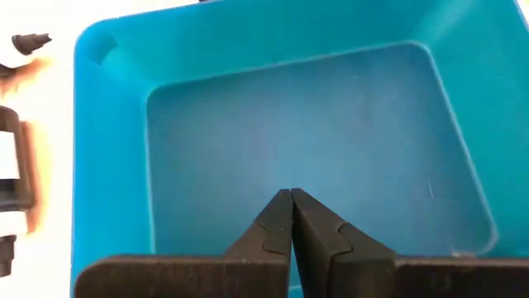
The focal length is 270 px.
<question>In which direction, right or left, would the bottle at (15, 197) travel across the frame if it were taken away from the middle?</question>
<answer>left</answer>
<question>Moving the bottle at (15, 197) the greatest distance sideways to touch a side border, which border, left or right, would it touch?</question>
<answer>right</answer>
